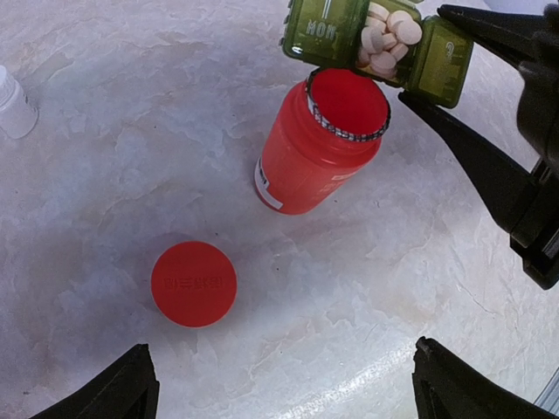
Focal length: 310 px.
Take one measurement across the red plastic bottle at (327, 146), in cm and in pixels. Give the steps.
True size ≈ 4.9 cm
Endpoints: (275, 124), (366, 163)
Apparent size = √((366 − 275)² + (163 − 124)²) = 99 px
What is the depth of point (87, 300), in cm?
16.7
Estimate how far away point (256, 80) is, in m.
0.24
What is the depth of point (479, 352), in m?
0.23
